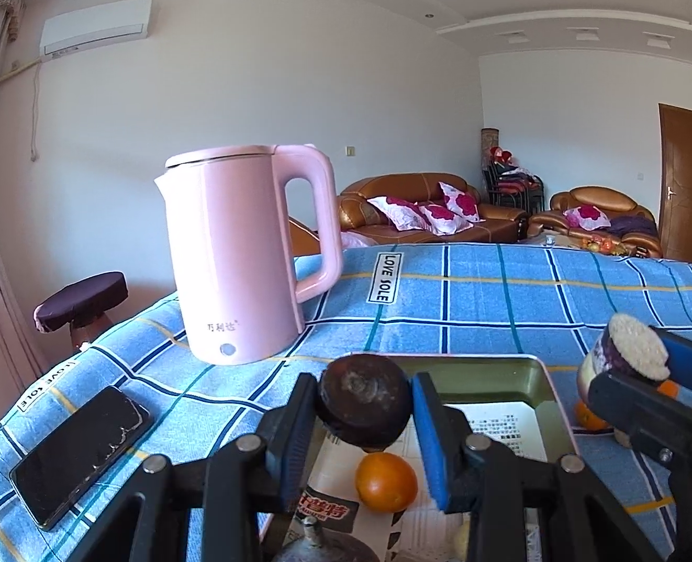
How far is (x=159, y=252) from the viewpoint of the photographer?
1.888m

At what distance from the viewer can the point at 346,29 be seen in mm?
2339

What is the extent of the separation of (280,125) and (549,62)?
368.1 centimetres

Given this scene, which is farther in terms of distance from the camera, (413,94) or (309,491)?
(413,94)

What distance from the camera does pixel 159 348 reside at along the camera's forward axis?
32.0 centimetres

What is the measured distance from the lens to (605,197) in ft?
8.745

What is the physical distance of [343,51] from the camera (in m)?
2.397

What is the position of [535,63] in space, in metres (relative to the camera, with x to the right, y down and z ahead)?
(2.492, -3.032, 3.018)

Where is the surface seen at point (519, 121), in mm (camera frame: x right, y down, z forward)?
(2320, -2236, 3531)

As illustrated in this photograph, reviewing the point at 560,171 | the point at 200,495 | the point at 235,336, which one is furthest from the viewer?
the point at 560,171

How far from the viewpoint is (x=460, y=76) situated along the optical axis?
3.451 meters

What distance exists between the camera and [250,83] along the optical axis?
2004mm

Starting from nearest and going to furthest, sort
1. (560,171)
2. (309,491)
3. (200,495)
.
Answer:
(200,495)
(309,491)
(560,171)

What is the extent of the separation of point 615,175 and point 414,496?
437.9 cm

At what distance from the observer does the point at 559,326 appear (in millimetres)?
301

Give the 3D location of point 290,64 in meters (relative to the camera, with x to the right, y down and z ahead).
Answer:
(-0.469, -1.767, 2.143)

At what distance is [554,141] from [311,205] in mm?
3277

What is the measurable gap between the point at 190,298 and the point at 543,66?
4.833 metres

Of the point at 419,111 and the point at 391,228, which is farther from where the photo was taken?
the point at 419,111

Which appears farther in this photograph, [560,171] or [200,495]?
[560,171]

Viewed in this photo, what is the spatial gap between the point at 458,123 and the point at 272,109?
252.0 centimetres

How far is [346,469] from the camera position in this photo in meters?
0.177

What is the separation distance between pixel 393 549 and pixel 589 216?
11.659 feet
